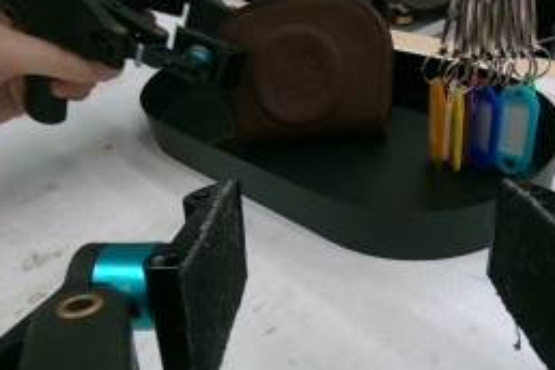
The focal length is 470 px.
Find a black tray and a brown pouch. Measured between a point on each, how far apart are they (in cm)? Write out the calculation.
Black tray: pixel (360, 188), depth ~ 26.7 cm
Brown pouch: pixel (312, 37), depth ~ 26.9 cm
Offset in the image plane ~ 9.2 cm
Depth offset = 26.9 - 26.7 = 0.2 cm
Distance = sqrt(offset in the image plane**2 + depth offset**2) = sqrt(9.2**2 + 0.2**2) = 9.2 cm
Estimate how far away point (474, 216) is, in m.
0.20
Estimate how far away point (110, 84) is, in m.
0.43
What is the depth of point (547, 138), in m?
0.25
